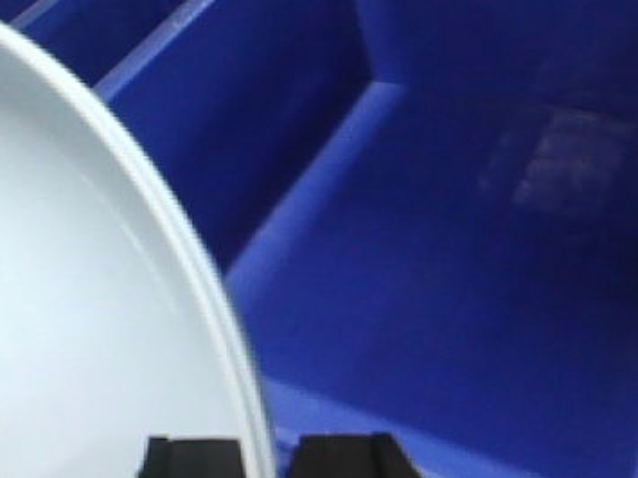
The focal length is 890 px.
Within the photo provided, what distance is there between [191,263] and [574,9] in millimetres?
622

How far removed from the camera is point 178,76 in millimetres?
568

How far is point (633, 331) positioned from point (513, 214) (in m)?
0.129

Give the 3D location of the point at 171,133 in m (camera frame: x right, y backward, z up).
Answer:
(-0.095, -0.571, 0.068)

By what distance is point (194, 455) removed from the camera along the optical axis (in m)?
0.105

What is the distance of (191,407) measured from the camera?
0.131 meters

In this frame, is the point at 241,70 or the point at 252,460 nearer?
the point at 252,460

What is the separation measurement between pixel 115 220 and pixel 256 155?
536 millimetres

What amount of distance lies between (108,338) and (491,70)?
2.105 feet

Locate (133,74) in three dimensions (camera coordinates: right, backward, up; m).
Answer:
(-0.111, -0.529, 0.099)

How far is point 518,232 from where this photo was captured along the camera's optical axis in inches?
24.65

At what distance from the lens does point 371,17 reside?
757 mm

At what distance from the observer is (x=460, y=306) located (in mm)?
581

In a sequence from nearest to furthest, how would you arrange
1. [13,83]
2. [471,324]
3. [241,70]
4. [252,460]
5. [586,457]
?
1. [252,460]
2. [13,83]
3. [586,457]
4. [471,324]
5. [241,70]

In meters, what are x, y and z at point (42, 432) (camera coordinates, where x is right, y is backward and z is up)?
(-0.045, -0.143, -0.032)

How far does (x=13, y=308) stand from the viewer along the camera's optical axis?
145mm

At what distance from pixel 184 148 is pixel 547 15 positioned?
300mm

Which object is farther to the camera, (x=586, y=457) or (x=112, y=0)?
(x=112, y=0)

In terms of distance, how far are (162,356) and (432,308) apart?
0.461 meters

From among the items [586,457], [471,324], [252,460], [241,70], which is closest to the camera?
[252,460]

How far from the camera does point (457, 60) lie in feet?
2.441

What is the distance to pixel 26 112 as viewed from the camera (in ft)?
0.435

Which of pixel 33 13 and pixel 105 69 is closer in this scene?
pixel 33 13
